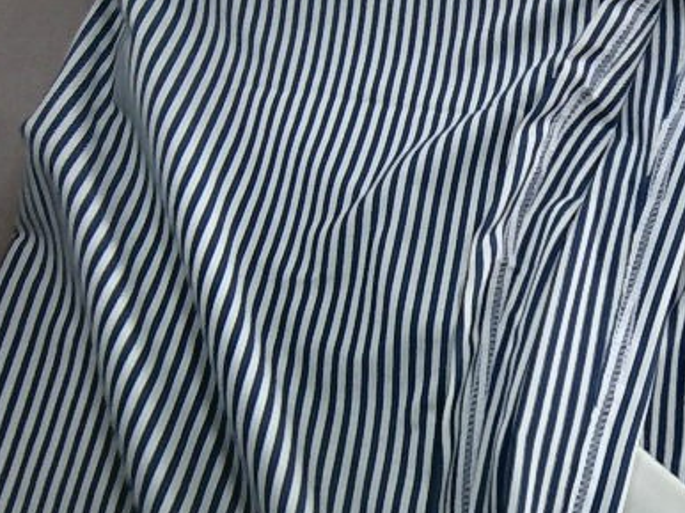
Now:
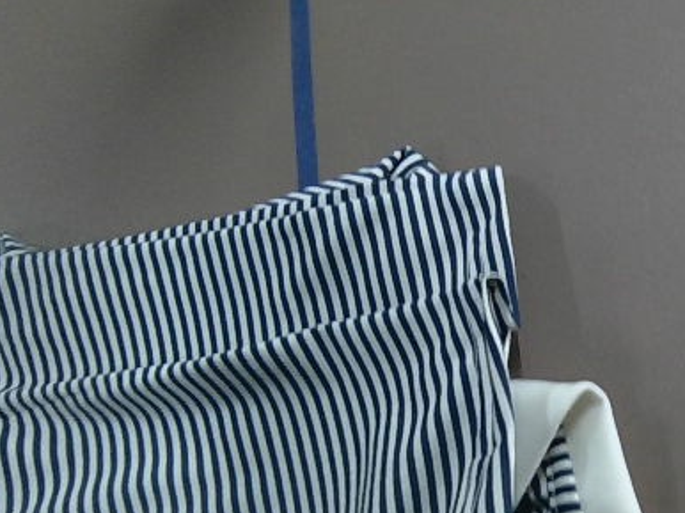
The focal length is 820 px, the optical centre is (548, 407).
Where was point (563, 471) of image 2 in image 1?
out of view
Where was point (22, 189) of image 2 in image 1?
out of view
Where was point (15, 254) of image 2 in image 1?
out of view
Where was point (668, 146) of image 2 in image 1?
out of view
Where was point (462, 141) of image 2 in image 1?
out of view
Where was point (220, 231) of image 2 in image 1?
out of view
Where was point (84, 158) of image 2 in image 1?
out of view
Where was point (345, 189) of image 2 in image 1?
out of view
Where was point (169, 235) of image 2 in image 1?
out of view
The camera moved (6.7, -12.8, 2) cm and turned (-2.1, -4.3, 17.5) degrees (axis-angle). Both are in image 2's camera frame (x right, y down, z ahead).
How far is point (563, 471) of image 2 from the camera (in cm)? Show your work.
Same point in image 1: out of view, so can't triangulate
Depth ≈ 29.0 cm
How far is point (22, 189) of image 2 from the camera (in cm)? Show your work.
Same point in image 1: out of view, so can't triangulate
Depth ≈ 40.4 cm
